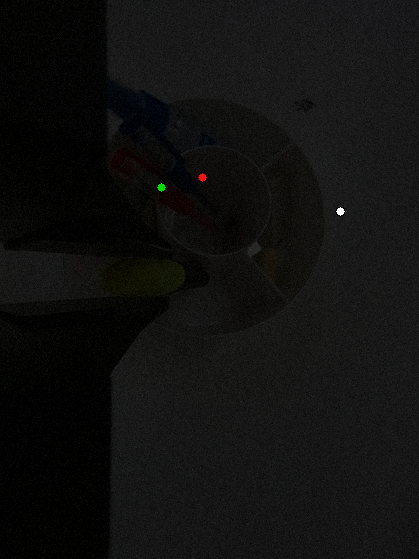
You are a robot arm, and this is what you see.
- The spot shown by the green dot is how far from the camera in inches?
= 6.6
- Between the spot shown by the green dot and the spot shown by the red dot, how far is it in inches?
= 1.7
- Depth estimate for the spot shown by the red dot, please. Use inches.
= 8.0
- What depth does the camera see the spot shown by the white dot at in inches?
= 12.5
